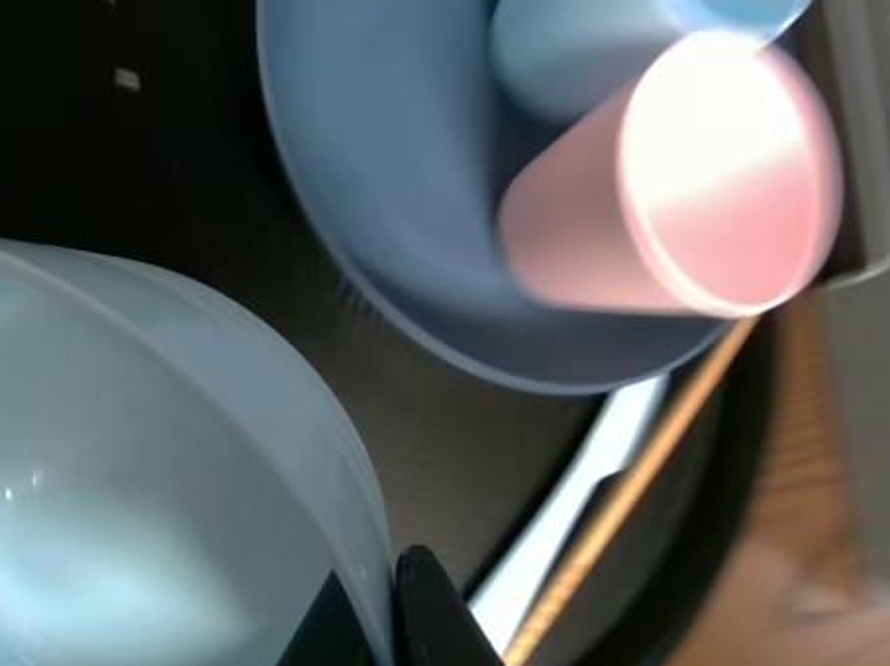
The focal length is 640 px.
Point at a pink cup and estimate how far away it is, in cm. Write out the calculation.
Pixel: (704, 218)
Opposite edges: (603, 106), (767, 309)
Size in pixels = sqrt((767 - 603)^2 + (309 - 106)^2) = 261 px
Physical size ≈ 7.2 cm
Depth = focal length * physical size / size in pixels = 640 * 7.2 / 261 = 17.7 cm
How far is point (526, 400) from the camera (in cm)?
24.5
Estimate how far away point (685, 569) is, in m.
0.26
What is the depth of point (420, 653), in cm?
6.3
